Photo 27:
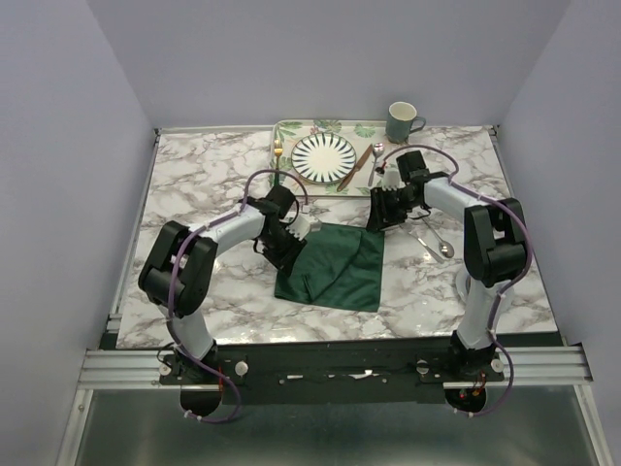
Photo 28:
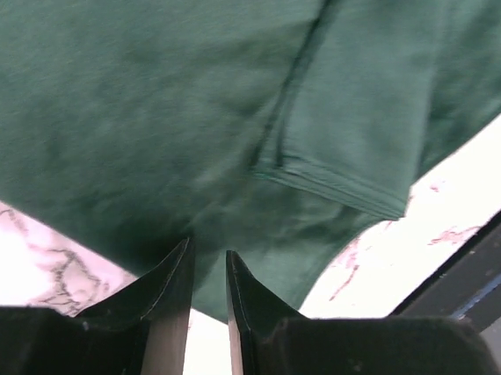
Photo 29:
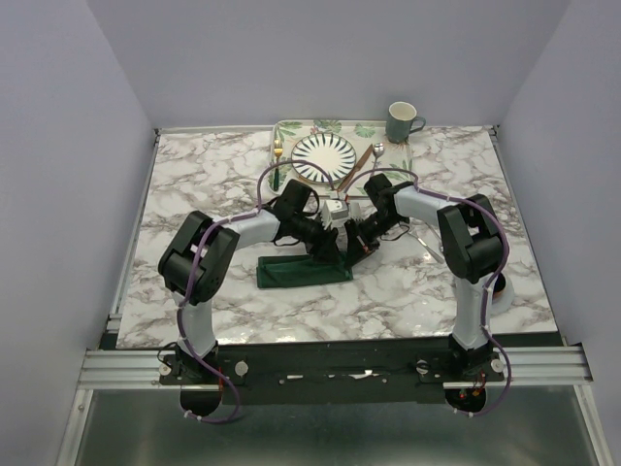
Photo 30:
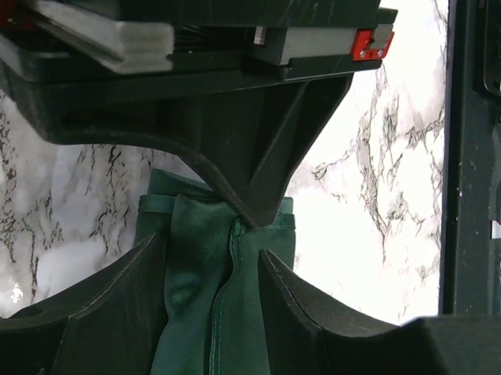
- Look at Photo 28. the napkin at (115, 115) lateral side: left
